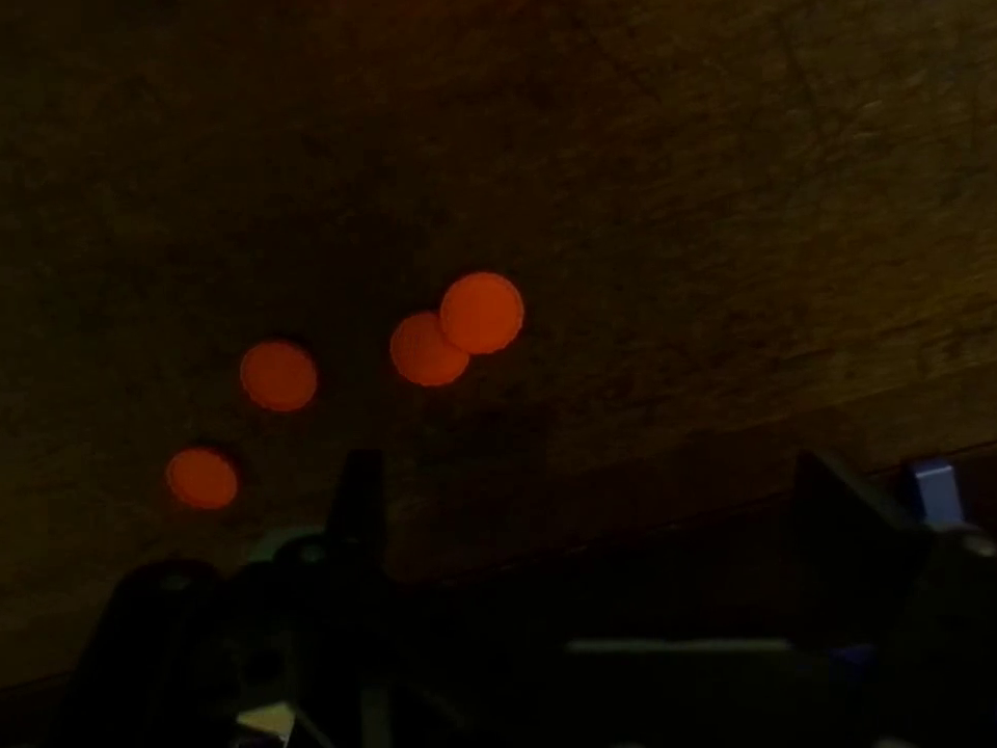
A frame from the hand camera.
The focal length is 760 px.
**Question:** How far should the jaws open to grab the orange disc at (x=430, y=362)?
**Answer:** 32 millimetres

